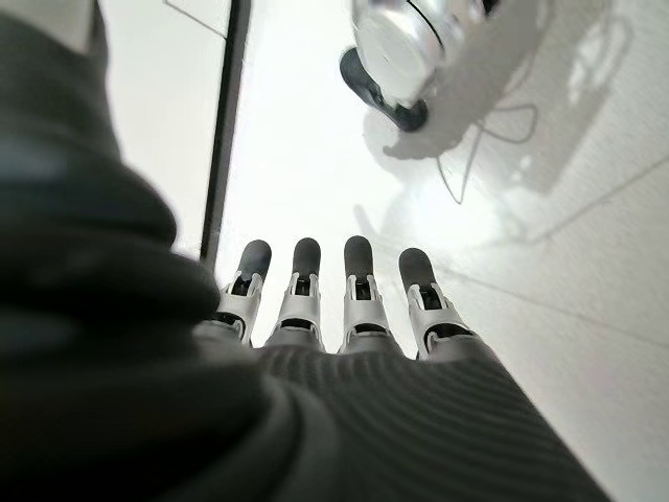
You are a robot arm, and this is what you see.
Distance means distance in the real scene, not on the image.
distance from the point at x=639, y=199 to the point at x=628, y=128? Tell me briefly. It's about 10.0 centimeters.
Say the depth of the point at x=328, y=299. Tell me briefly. Around 64.8 centimeters.
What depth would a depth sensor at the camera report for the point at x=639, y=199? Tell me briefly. Estimated at 42.4 centimeters.
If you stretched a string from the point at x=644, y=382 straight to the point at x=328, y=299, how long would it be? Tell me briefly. 51.8 centimeters or so.
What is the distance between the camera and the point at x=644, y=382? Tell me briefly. Roughly 45.4 centimeters.
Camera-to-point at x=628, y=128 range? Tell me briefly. It's about 41.5 centimeters away.
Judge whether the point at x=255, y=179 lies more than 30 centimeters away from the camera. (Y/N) Y.
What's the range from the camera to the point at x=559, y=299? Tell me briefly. Around 48.5 centimeters.
